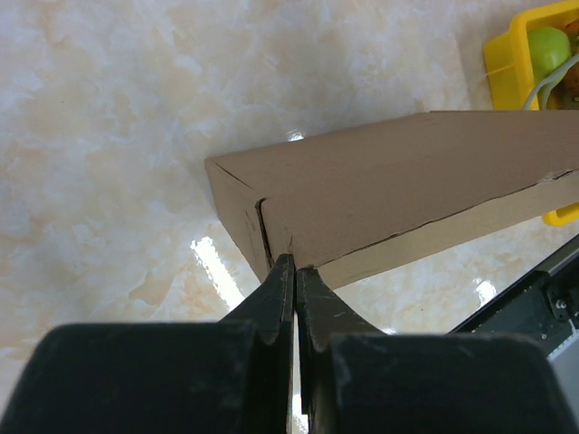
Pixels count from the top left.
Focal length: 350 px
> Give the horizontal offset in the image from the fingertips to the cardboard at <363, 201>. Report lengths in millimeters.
31 mm right
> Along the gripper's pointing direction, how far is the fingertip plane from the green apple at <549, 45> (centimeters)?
about 30.8 cm
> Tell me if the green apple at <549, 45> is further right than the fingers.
yes
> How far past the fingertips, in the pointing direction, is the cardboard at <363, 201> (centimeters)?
about 3.3 cm
